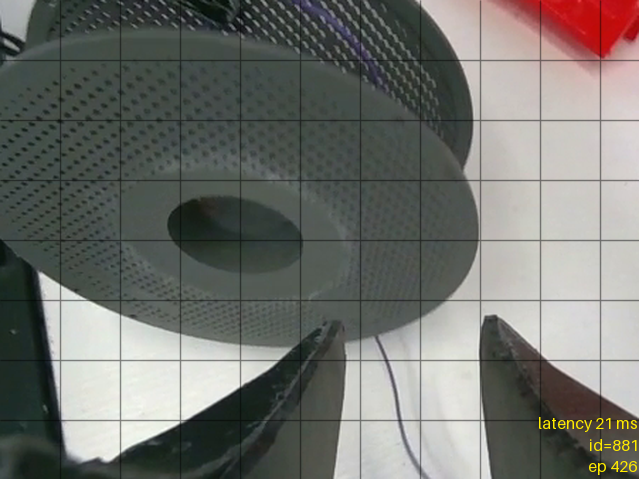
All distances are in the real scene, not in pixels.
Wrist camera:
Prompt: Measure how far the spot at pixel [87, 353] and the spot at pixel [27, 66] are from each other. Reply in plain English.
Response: They're about 23.2 cm apart.

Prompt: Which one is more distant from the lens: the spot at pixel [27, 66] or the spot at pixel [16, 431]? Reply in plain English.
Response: The spot at pixel [16, 431], it's more distant.

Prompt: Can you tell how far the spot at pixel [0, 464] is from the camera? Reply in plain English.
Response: The depth is 3.6 cm.

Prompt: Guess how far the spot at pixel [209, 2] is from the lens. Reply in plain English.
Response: The camera is 23.0 cm from the spot at pixel [209, 2].

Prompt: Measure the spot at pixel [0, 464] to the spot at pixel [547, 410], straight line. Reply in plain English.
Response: About 7.0 cm, straight-line.

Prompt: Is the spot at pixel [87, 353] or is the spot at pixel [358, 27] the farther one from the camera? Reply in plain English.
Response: The more distant is the spot at pixel [87, 353].

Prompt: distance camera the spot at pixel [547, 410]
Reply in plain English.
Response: It's about 8.3 cm away.

